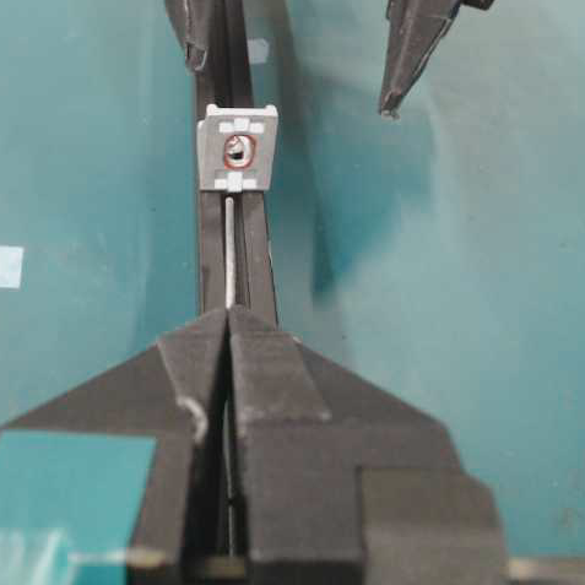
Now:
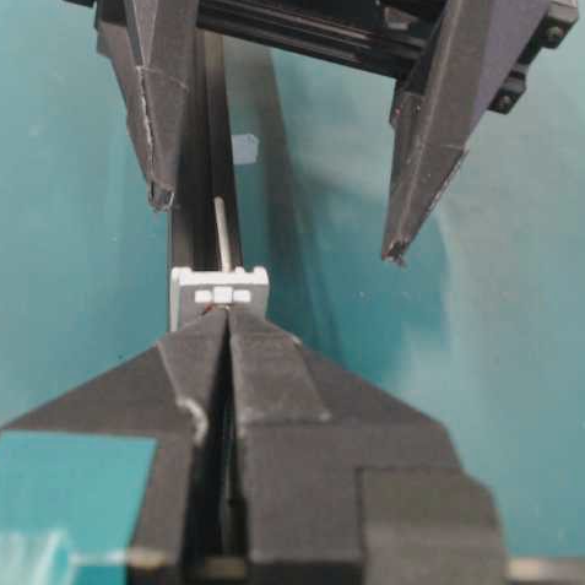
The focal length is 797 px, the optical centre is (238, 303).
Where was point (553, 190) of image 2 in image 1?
[530, 89]
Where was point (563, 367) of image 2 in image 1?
[529, 226]
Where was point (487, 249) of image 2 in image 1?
[469, 134]
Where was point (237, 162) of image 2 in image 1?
[250, 61]
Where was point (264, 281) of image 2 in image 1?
[278, 115]
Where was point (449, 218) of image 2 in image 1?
[437, 109]
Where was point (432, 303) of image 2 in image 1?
[419, 175]
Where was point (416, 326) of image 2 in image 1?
[405, 193]
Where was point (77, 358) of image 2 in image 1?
[118, 210]
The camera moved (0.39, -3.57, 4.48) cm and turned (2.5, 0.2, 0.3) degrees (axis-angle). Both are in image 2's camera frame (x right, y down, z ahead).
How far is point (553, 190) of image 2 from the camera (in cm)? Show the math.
Match in image 1: (530, 89)
Lens distortion: small
With the camera's turn undone = (530, 89) rotated by (-2.5, -0.2, -0.3) degrees = (523, 125)
Parallax in y = 125 - 190 = -65 px
Pixels from centre = 125 - 303 = -178 px
Depth = (focal length × move down - pixels from centre × move ahead) / parallax = (797 × (-3.57) - (-178) × 4.48) / (-65) = (-2845.29 - (-797.44)) / (-65) = -2047.85 / (-65) = 31.5 cm
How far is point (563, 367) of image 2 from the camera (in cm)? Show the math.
Match in image 1: (529, 226)
Lens distortion: small
With the camera's turn undone = (529, 226) rotated by (-2.5, -0.2, -0.3) degrees = (525, 260)
Parallax in y = 260 - 367 = -107 px
Pixels from centre = 260 - 303 = -43 px
Depth = (focal length × move down - pixels from centre × move ahead) / parallax = (797 × (-3.57) - (-43) × 4.48) / (-107) = (-2845.29 - (-192.64)) / (-107) = -2652.65 / (-107) = 24.8 cm
